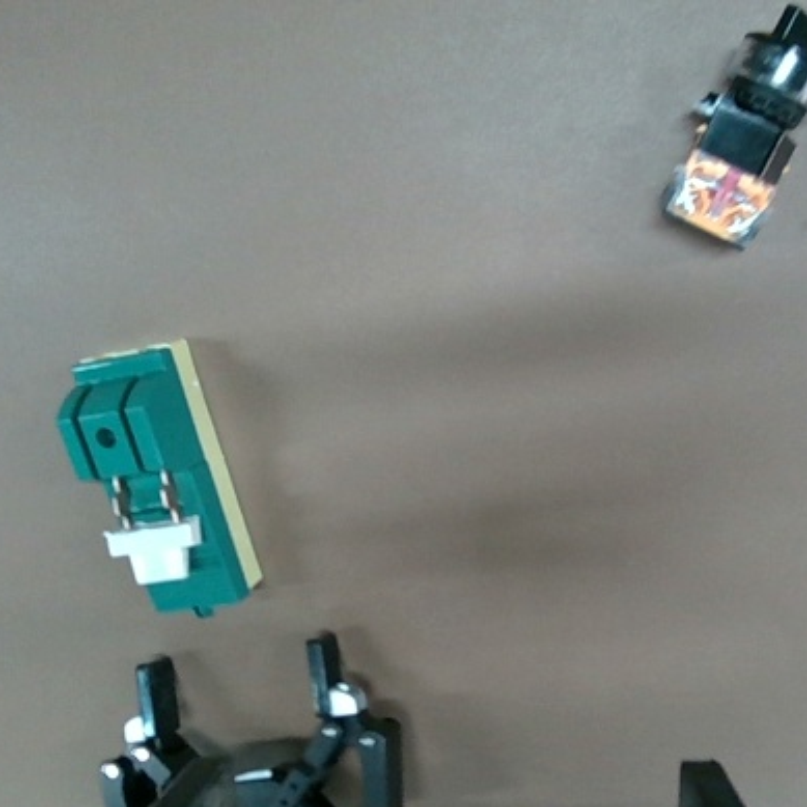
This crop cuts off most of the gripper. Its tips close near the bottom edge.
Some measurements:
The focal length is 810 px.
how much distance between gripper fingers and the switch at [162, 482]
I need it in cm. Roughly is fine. 23 centimeters
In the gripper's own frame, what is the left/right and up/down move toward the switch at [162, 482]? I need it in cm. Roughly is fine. left: 13 centimeters / up: 5 centimeters
